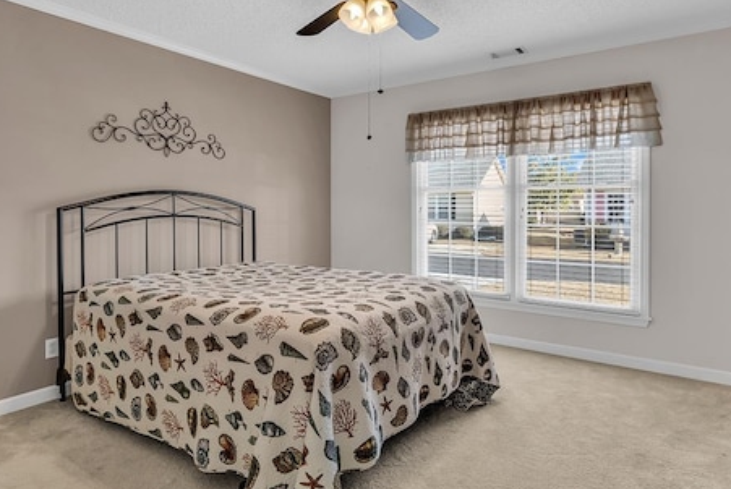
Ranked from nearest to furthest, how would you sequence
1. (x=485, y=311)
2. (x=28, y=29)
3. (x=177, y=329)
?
(x=177, y=329), (x=28, y=29), (x=485, y=311)

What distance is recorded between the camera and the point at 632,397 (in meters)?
3.13

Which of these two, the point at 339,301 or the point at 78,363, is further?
the point at 78,363

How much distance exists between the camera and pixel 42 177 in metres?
3.00

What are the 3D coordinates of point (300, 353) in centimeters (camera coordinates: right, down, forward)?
(-26, 43, 195)

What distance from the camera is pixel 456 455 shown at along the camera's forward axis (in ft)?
7.99

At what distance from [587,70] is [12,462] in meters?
4.43

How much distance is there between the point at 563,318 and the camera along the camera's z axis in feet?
13.1

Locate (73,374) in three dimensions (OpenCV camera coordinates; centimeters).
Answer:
(-177, 78, 297)

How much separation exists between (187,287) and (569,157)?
3071 millimetres

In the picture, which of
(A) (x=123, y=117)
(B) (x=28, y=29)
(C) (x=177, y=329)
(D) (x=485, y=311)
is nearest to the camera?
(C) (x=177, y=329)

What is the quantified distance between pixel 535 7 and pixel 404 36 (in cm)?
96

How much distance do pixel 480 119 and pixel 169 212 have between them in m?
2.75

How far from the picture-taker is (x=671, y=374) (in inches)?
139

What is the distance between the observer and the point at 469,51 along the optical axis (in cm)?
382

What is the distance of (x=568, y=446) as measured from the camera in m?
2.53

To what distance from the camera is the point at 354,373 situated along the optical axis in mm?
2051

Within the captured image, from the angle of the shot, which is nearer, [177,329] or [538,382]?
[177,329]

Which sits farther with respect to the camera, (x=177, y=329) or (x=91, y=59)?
(x=91, y=59)

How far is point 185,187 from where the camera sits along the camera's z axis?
3.87 metres

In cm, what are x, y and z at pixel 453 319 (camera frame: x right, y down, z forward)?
(52, 44, 289)

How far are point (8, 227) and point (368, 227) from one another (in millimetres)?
3089

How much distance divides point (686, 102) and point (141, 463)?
13.3ft
